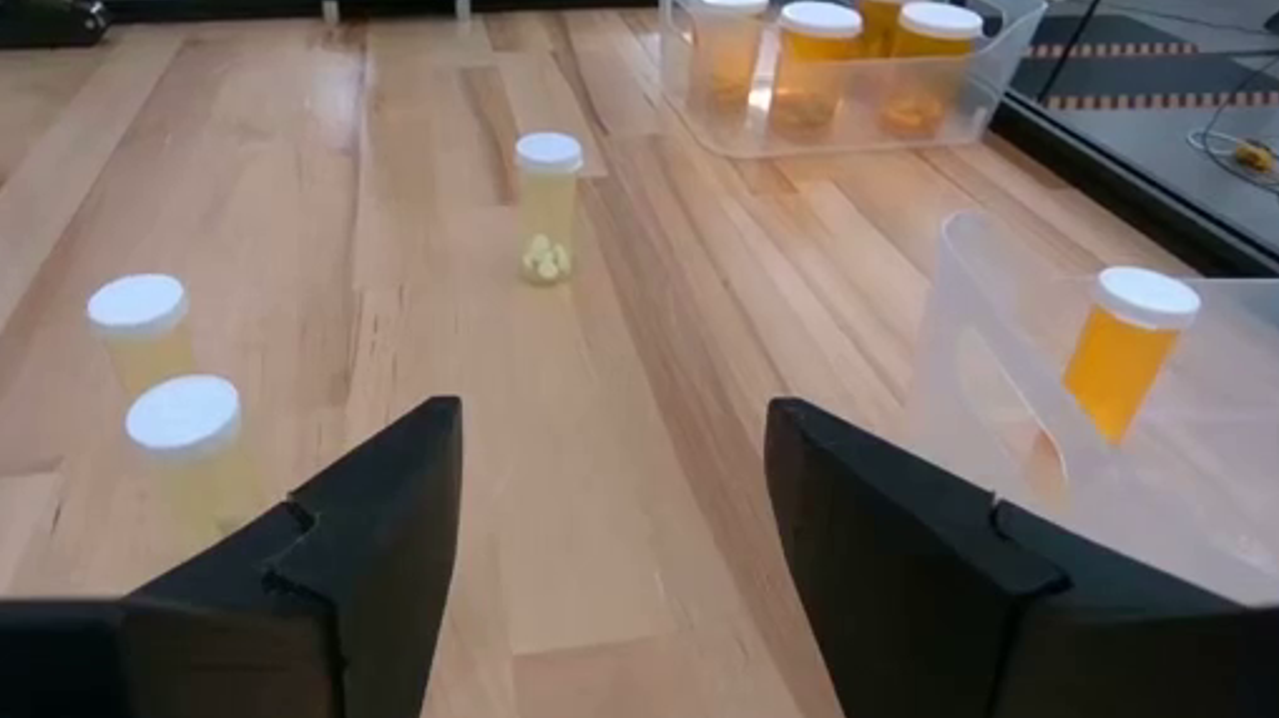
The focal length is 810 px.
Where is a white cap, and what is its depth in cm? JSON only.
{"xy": [136, 307], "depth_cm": 24.0}
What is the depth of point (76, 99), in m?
0.521
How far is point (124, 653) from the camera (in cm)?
3.4
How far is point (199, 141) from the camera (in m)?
0.471
